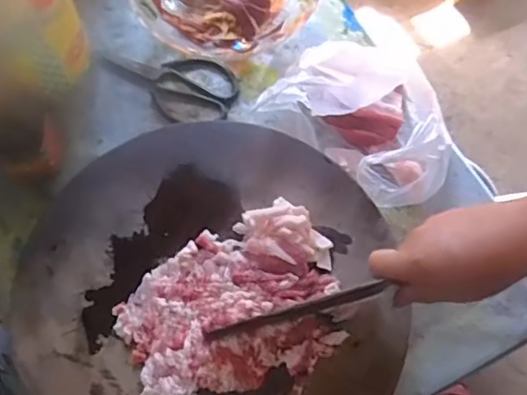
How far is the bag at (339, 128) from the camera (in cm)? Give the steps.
Endpoints: (281, 78), (442, 186)
Actual size: about 20.3 cm
Apparent size = sqrt((442 - 281)^2 + (186 - 78)^2) = 194 px
Focal length: about 560 px
Depth = focal length * actual size / apparent size = 560 * 20.3 / 194 = 58.6 cm
